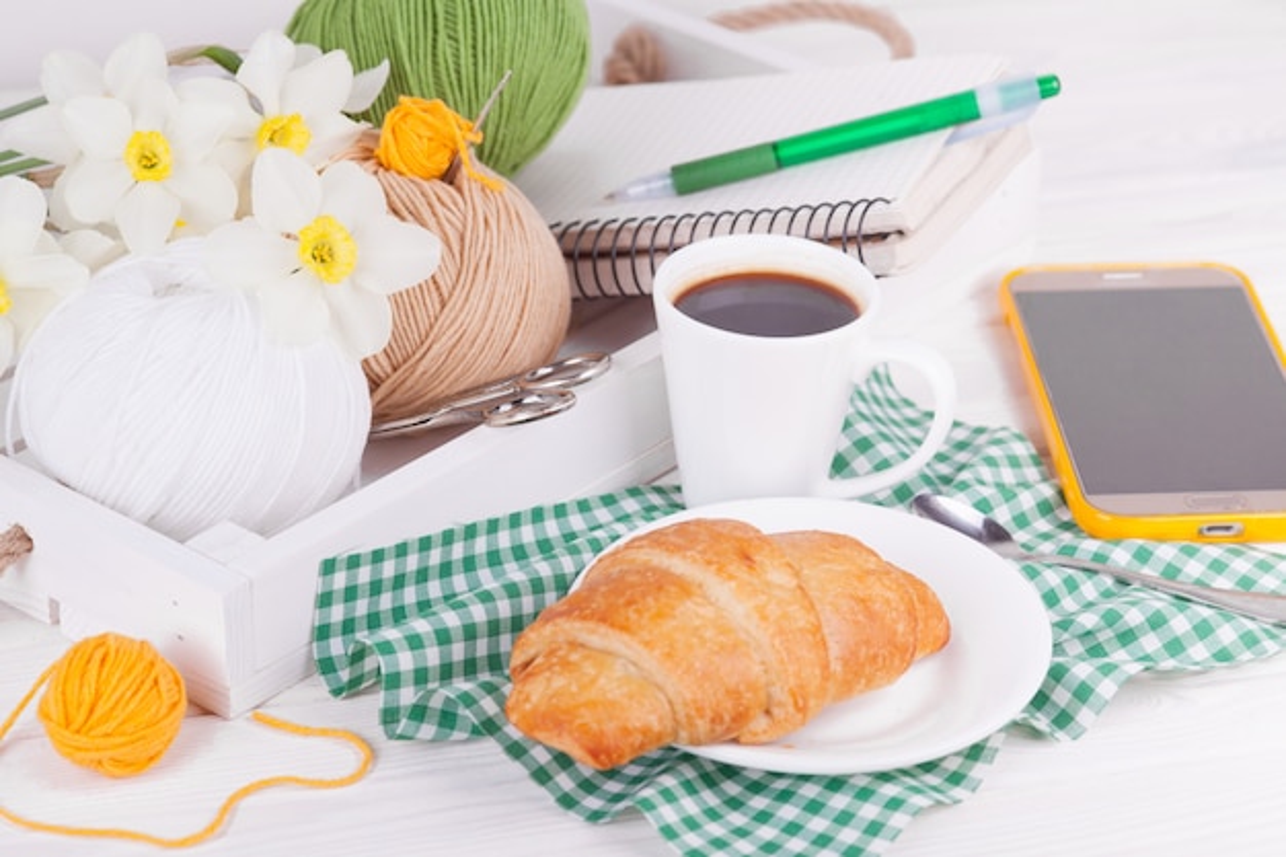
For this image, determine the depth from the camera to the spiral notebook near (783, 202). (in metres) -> 0.968
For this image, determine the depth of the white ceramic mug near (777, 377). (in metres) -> 0.828
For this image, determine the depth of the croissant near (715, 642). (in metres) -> 0.738
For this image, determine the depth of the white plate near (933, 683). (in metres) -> 0.786
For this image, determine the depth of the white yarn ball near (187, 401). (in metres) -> 0.793
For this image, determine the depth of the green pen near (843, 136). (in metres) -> 0.989
